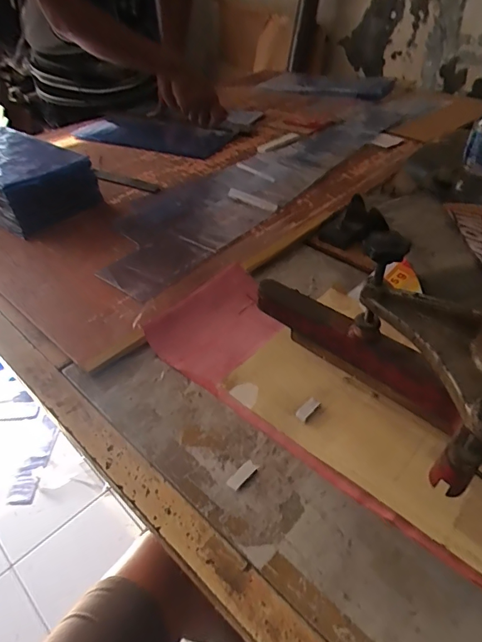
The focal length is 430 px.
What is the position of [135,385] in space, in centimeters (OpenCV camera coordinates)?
(-11.6, 7.1, 47.9)

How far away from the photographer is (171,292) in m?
0.569

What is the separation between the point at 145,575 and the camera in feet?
2.135

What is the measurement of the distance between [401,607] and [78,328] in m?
0.435

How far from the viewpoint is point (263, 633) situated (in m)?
0.317

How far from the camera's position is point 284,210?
733mm

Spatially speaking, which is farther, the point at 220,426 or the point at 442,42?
the point at 442,42

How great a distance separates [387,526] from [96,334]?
1.229ft

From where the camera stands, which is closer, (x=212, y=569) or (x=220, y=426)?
(x=212, y=569)

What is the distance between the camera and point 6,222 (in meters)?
0.702

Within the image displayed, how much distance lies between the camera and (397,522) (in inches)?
14.48

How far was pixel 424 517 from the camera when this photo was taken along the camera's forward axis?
0.365m

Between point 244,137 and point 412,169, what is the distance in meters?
0.410

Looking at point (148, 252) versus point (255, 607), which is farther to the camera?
point (148, 252)

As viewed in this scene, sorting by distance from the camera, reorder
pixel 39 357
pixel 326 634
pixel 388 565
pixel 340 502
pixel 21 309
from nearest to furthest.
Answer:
1. pixel 326 634
2. pixel 388 565
3. pixel 340 502
4. pixel 39 357
5. pixel 21 309

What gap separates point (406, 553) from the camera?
351mm

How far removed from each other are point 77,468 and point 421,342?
1.330 meters

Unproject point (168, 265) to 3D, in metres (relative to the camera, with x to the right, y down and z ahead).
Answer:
(-0.103, -0.080, 0.622)

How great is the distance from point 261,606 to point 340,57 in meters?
1.984

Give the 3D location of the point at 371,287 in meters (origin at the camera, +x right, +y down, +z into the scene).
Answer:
(0.112, -0.029, 0.371)

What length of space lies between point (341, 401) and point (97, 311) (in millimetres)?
321

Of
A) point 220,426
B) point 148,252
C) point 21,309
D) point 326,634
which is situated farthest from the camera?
point 148,252

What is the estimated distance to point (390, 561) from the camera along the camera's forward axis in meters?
0.348
